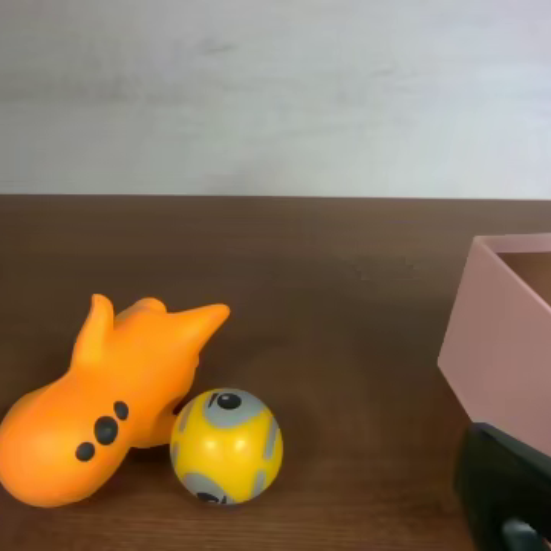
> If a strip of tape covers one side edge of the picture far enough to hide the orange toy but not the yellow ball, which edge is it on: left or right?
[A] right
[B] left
[B]
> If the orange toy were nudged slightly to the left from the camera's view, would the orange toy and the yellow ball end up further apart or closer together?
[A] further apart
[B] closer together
[A]
